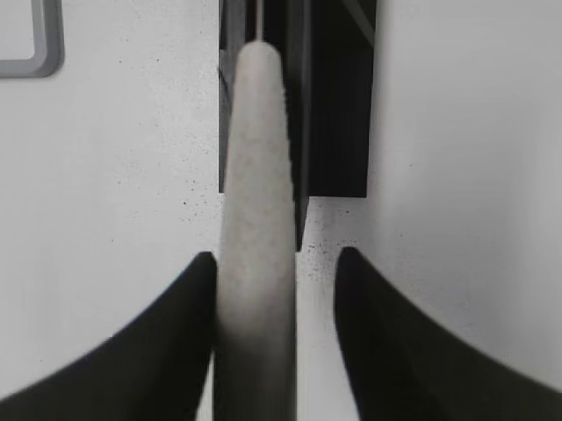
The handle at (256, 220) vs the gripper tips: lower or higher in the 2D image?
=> higher
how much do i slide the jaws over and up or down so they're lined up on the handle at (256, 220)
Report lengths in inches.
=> 0.2 in left, 1.3 in up
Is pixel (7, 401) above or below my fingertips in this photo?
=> below
